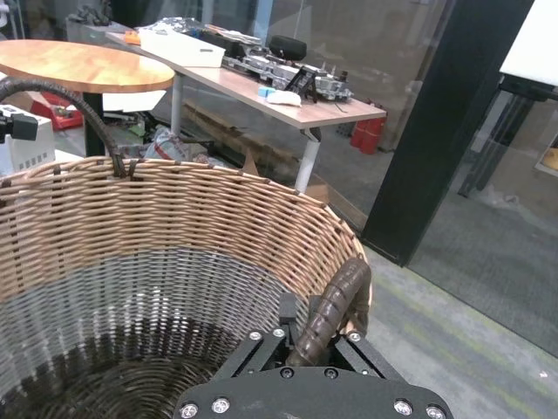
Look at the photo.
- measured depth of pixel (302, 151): 223.6 centimetres
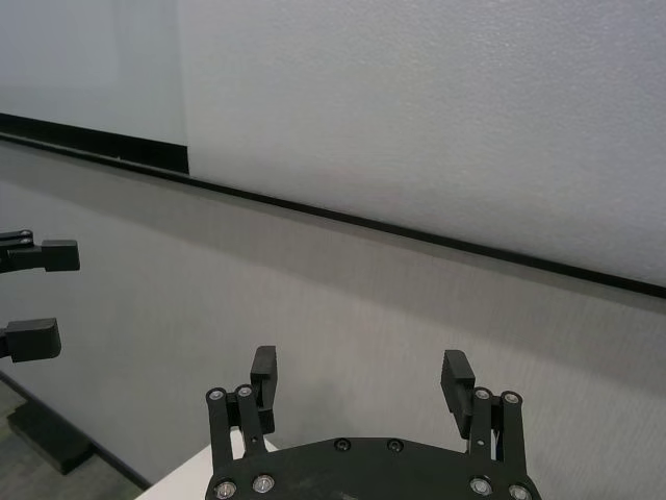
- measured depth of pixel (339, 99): 49.5 centimetres
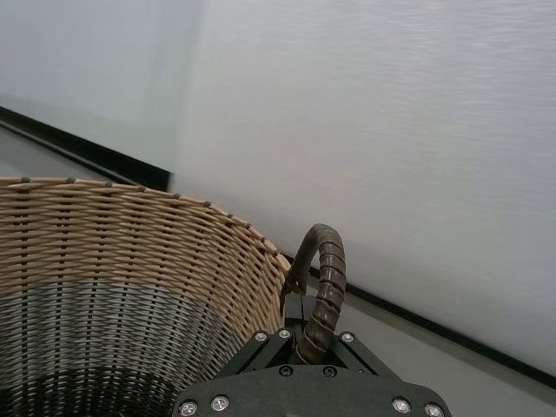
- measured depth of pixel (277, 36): 45.6 centimetres
